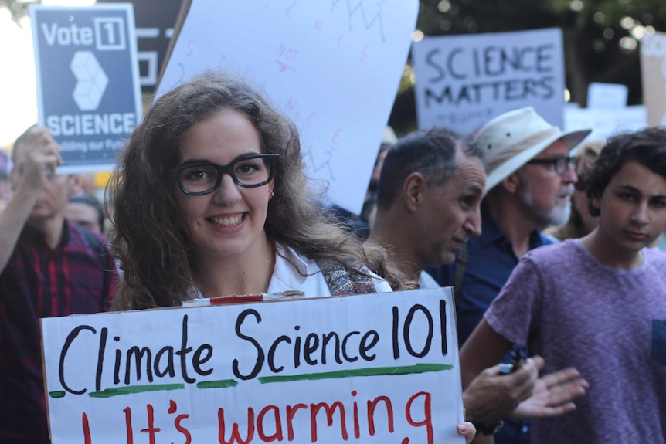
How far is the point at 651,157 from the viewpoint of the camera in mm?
2734

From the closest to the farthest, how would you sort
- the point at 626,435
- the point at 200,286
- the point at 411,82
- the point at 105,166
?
1. the point at 200,286
2. the point at 626,435
3. the point at 105,166
4. the point at 411,82

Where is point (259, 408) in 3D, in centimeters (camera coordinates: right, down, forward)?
(-14, 36, 163)

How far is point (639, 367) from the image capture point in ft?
8.43

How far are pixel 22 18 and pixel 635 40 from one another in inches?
506

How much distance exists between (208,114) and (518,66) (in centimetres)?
416

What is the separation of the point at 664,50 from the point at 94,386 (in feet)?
15.7

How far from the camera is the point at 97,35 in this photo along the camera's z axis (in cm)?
329

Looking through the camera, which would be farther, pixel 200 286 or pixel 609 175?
pixel 609 175

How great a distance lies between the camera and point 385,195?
316 cm

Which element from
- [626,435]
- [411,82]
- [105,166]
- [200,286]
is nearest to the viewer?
[200,286]

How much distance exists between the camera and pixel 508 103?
5.56 m

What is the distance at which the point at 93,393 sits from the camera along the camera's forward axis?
1.59 meters

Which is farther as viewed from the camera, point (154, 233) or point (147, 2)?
point (147, 2)

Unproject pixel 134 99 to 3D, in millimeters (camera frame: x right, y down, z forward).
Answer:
(-787, -486, 3299)

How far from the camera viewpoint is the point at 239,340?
1633 mm

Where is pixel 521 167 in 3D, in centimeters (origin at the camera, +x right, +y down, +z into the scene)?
(84, -24, 371)

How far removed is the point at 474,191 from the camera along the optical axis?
3031mm

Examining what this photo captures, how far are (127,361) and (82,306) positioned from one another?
1912 mm

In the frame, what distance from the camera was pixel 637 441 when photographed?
8.28ft

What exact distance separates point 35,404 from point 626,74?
18.5 m

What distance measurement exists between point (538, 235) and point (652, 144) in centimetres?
108

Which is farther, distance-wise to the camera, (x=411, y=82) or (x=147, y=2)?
(x=411, y=82)
